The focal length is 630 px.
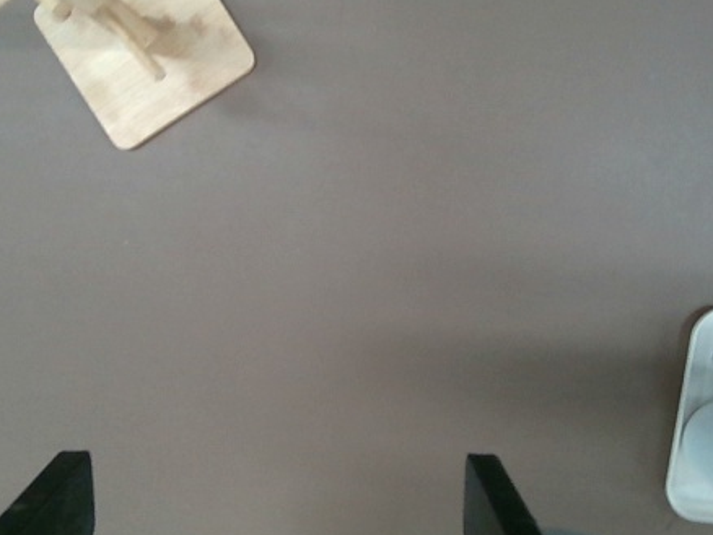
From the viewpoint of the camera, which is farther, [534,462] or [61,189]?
[534,462]

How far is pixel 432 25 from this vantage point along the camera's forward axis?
60.2cm

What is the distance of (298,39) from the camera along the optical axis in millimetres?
600

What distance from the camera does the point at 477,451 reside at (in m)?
0.659

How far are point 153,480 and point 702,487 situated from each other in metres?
0.562

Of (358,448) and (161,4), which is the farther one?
(358,448)

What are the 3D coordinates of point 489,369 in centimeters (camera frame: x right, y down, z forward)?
(13.3, 10.3, 64.8)

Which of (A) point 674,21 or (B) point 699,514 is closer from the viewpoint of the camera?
(A) point 674,21

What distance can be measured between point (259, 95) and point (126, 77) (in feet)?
0.427

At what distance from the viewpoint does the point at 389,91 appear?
23.99 inches

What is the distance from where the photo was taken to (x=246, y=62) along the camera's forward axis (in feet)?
1.946

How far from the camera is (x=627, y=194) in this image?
62.8 centimetres

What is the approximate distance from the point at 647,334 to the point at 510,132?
244mm

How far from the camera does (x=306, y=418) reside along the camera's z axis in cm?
65.0

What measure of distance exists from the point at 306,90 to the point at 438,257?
209mm

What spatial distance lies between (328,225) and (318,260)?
3.7 cm

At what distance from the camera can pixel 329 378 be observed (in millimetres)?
645

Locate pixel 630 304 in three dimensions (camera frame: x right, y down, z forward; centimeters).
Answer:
(27.1, 3.7, 64.3)

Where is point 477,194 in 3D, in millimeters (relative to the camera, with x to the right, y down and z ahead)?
(118, -72, 625)

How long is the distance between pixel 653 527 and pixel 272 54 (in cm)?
61.8

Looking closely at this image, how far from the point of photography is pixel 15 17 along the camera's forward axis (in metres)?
0.589
